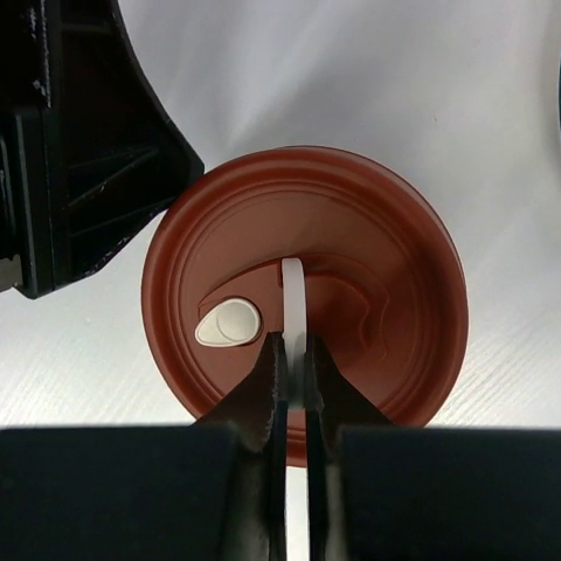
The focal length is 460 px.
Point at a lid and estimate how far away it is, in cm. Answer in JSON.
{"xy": [374, 250], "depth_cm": 14.3}
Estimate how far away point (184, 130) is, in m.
0.210
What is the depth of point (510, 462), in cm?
3.3
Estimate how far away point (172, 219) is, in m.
0.153
